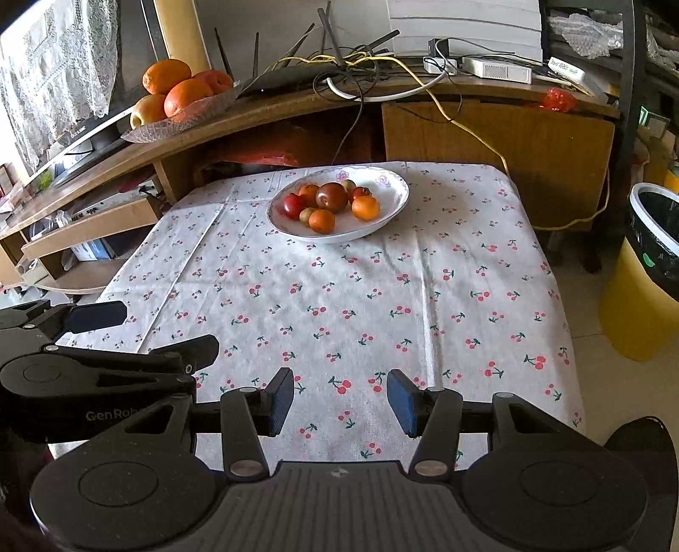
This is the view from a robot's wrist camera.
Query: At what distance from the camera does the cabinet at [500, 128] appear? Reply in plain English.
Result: The cabinet at [500, 128] has a depth from the camera of 396 mm.
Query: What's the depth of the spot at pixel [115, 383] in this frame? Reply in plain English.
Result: The depth of the spot at pixel [115, 383] is 99 mm.
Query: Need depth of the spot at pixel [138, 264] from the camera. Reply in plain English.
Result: From where the picture was taken, the spot at pixel [138, 264] is about 406 mm away.
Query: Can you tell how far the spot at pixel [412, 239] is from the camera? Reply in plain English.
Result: The spot at pixel [412, 239] sits 349 mm from the camera.
